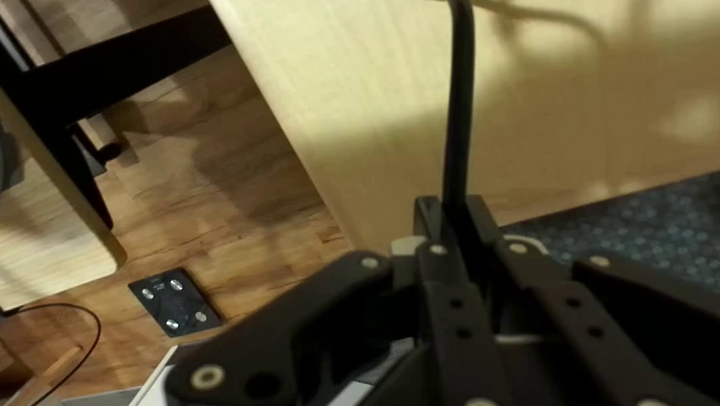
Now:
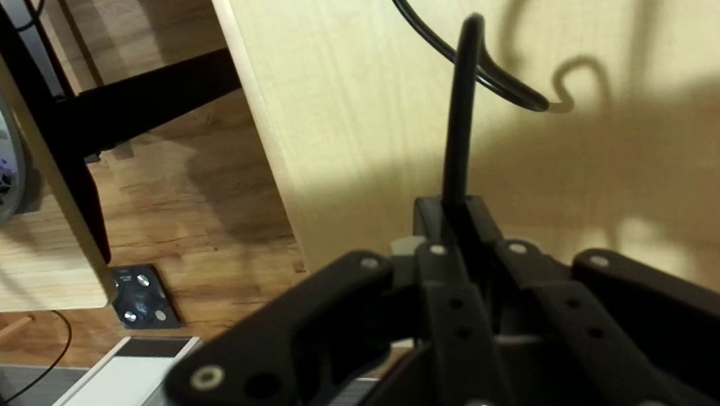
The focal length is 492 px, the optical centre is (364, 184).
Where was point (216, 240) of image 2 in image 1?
[238, 228]
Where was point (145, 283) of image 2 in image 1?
[179, 287]
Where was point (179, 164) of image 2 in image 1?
[185, 158]
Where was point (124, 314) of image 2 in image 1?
[166, 323]
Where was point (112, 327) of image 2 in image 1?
[158, 339]
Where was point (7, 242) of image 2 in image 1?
[2, 227]
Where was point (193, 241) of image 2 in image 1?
[216, 234]
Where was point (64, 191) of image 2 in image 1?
[44, 154]
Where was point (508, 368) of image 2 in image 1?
on the gripper
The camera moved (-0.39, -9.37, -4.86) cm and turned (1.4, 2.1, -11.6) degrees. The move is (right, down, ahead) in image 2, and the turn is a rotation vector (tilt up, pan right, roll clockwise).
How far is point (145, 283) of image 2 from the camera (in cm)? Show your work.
In image 1: (179, 287)
Lens distortion: small
Without the rotation = (179, 287) rotated by (-1.4, -2.1, 11.6) degrees = (139, 259)
Shift in y = 259 - 283 = -24 px
Pixels from centre = 259 - 184 = 75 px
Depth = (focal length · move down - pixels from centre · move ahead) / shift = (492 · (-9.37) - 75 · (-4.86)) / (-24) = (-4610.04 - (-364.5)) / (-24) = -4245.54 / (-24) = 176.9 cm
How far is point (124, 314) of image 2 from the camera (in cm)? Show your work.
In image 1: (166, 323)
Lens distortion: small
Without the rotation = (166, 323) rotated by (-1.4, -2.1, 11.6) degrees = (118, 293)
Shift in y = 293 - 314 = -21 px
Pixels from centre = 293 - 184 = 109 px
Depth = (focal length · move down - pixels from centre · move ahead) / shift = (492 · (-9.37) - 109 · (-4.86)) / (-21) = (-4610.04 - (-529.74)) / (-21) = -4080.3 / (-21) = 194.3 cm
